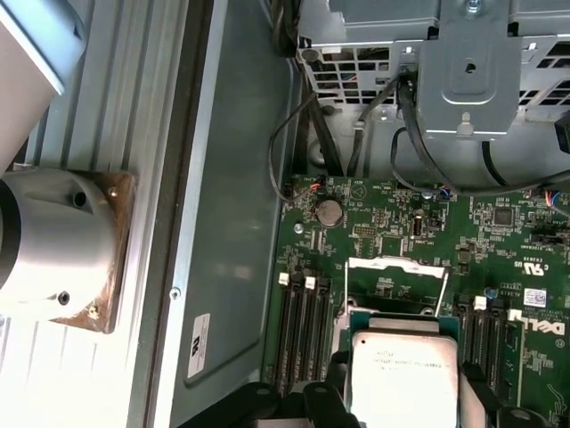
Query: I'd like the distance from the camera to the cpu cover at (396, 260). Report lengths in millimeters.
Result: 260 mm or so.
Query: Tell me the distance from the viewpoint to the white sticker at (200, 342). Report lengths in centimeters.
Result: 17.3 cm or so.
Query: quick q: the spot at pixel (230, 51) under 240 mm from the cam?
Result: yes
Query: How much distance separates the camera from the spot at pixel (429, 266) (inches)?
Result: Maybe 10.0 in.
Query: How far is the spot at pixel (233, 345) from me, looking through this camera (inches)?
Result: 8.6 in.
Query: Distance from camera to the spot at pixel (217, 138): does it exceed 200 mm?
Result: no
